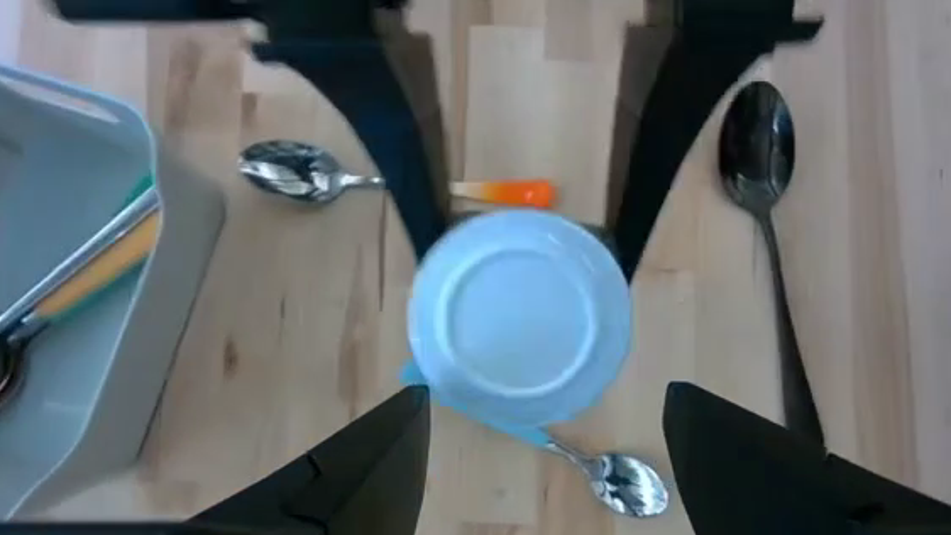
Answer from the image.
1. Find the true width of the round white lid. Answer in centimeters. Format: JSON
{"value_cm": 4.5}
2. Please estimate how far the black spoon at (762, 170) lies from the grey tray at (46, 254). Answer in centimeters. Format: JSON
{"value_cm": 39.8}
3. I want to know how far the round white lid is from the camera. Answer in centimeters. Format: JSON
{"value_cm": 10.9}
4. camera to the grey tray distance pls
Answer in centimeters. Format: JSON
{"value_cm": 30.3}
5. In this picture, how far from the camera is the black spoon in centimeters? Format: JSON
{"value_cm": 29.4}
